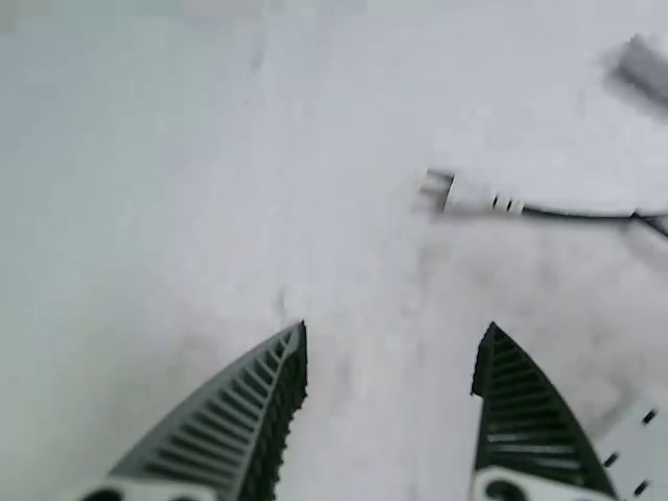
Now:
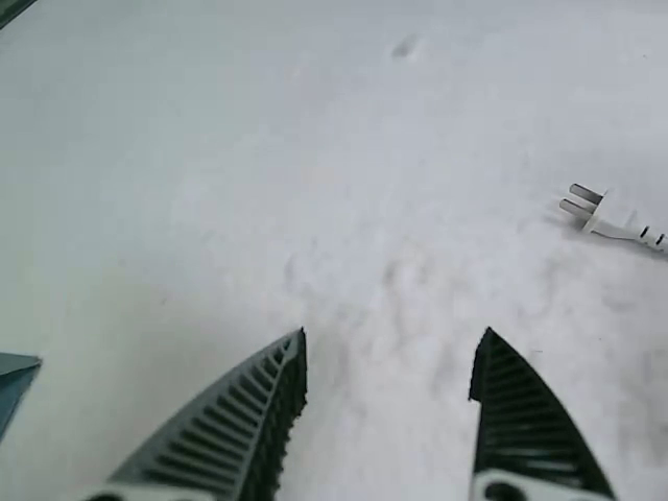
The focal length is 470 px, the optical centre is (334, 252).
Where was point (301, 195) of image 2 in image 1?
[185, 239]
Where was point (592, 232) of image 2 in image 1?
[452, 212]
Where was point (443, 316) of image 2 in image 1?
[336, 324]
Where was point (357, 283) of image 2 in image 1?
[253, 312]
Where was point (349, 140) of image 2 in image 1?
[222, 172]
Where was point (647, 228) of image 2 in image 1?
[497, 197]
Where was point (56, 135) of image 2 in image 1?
out of view
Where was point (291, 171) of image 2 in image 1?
[171, 216]
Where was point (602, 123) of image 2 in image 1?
[447, 106]
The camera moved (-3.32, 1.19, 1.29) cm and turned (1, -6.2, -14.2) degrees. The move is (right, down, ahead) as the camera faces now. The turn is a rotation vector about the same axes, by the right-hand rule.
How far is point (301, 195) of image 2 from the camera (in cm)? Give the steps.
Same point in image 1: (185, 239)
Lens distortion: small
Corrected for the turn = (185, 239) rotated by (-1, 6.2, 14.2) degrees = (245, 218)
Disparity in x = 245 - 301 = -56 px
Pixels from centre = 245 - 334 = -89 px
Depth = (focal length × move right - pixels from centre × move ahead) / disparity = (470 × (-3.32) - (-89) × 1.29) / (-56) = (-1560.4 - (-114.81)) / (-56) = -1445.59 / (-56) = 25.8 cm
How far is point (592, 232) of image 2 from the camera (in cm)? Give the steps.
Same point in image 1: (452, 212)
Lens distortion: small
Corrected for the turn = (452, 212) rotated by (-1, 6.2, 14.2) degrees = (513, 257)
Disparity in x = 513 - 592 = -79 px
Pixels from centre = 513 - 334 = 179 px
Depth = (focal length × move right - pixels from centre × move ahead) / disparity = (470 × (-3.32) - 179 × 1.29) / (-79) = (-1560.4 - 230.91) / (-79) = -1791.31 / (-79) = 22.7 cm
